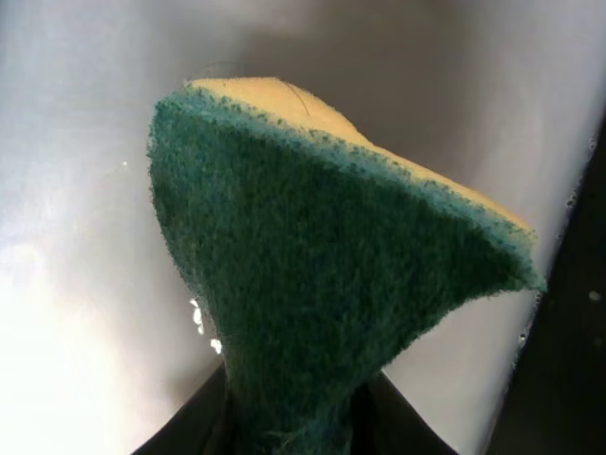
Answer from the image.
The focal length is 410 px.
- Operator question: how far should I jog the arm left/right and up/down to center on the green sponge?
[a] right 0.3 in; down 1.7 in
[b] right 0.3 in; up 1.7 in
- [b]
